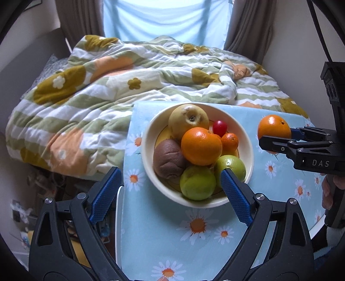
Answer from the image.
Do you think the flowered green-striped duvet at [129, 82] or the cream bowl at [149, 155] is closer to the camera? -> The cream bowl.
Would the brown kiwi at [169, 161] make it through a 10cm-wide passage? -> Yes.
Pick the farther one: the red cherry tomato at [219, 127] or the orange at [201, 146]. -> The red cherry tomato.
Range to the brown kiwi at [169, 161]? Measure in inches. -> 7.4in.
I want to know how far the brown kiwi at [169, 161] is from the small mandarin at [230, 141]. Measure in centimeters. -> 11.4cm.
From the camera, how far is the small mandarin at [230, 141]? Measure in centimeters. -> 21.9cm.
